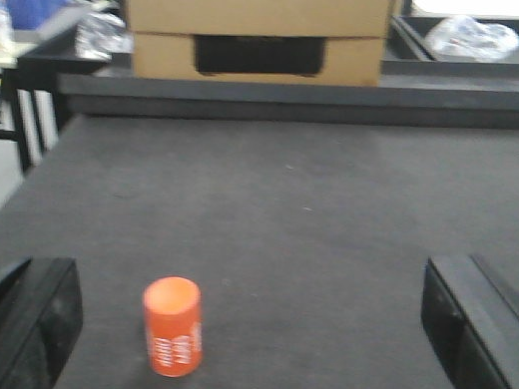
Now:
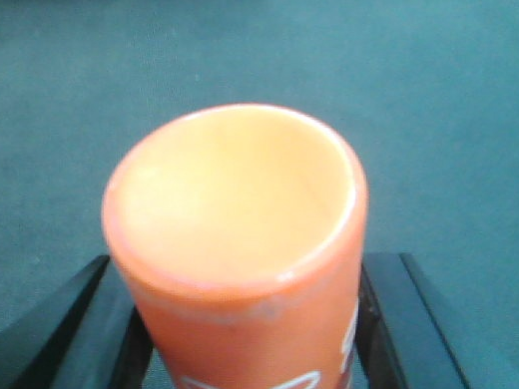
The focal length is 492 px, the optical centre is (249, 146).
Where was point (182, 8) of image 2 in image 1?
[298, 147]
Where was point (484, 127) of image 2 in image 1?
out of view
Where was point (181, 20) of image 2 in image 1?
[296, 157]
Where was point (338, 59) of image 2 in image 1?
[448, 210]
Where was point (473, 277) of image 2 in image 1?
out of view
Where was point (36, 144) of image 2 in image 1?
[159, 247]
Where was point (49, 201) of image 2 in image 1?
hidden
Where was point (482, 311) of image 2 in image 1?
out of view
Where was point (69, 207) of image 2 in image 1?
hidden
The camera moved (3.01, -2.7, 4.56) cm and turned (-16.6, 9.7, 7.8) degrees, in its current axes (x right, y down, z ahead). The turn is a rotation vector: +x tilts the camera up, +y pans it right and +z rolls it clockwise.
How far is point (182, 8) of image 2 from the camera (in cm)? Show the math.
Same point in image 1: (298, 147)
Lens distortion: small
With the camera's turn undone = (298, 147) rotated by (16.6, -9.7, -7.8) degrees = (204, -1)
Parallax in x = 204 - 182 = 22 px
Pixels from centre = 204 - 249 = -45 px
Depth = (focal length * move right - pixels from centre * move ahead) / parallax = (492 * 3.01 - (-45) * 4.56) / 22 = (1480.92 - (-205.2)) / 22 = 1686.12 / 22 = 76.6 cm
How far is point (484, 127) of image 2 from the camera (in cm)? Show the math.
Same point in image 1: out of view, so can't triangulate
Estimated depth ≈ 58.2 cm
